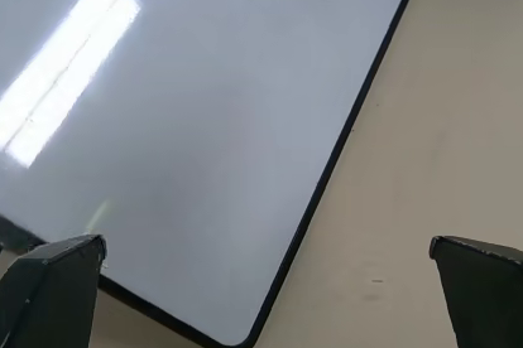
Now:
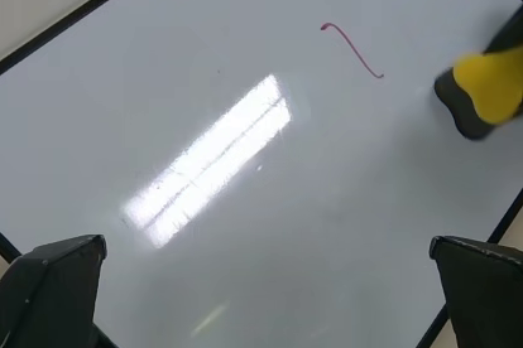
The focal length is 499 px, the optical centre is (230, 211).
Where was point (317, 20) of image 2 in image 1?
out of view
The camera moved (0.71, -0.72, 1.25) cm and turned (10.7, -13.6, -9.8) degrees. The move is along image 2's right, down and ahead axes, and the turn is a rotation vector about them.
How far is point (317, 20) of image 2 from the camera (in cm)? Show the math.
Same point in image 1: out of view, so can't triangulate
Depth ≈ 22.1 cm
